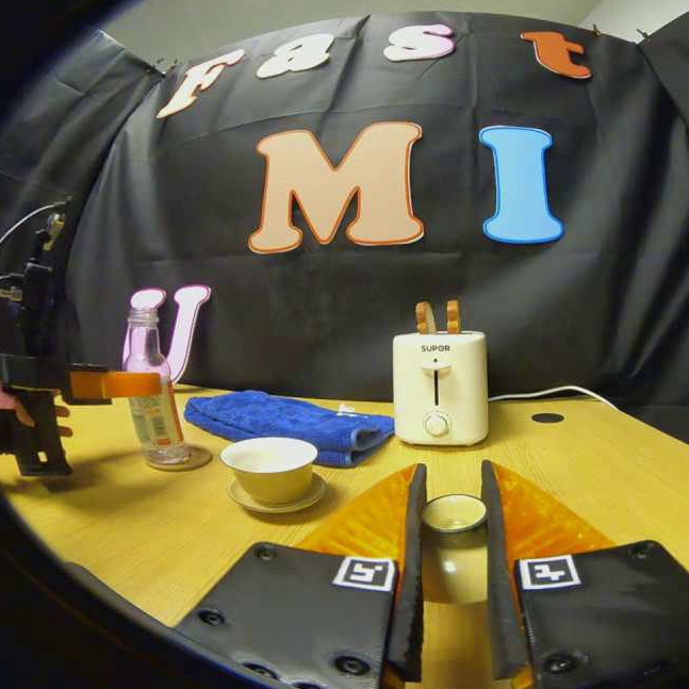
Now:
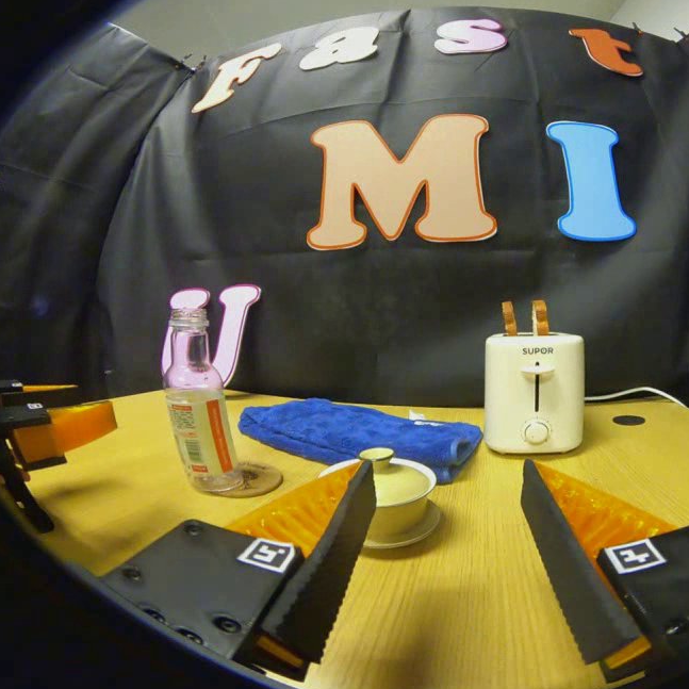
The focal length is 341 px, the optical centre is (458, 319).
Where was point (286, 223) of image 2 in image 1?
[234, 227]
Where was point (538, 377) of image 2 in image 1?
[436, 373]
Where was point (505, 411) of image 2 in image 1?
[409, 404]
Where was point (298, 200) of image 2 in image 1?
[245, 205]
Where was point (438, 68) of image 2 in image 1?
[383, 75]
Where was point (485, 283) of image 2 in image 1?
[412, 284]
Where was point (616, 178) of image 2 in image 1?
[546, 181]
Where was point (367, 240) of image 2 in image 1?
[303, 243]
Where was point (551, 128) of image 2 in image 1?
[484, 133]
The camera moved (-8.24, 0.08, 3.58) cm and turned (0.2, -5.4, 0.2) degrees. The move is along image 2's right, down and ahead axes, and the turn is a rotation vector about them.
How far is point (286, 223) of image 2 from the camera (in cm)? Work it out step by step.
In image 1: (234, 227)
Lens distortion: too large to triangulate
Depth by eye ≈ 65.6 cm
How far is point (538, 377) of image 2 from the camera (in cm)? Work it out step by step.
In image 1: (436, 373)
Lens distortion: too large to triangulate
Depth by eye ≈ 39.3 cm
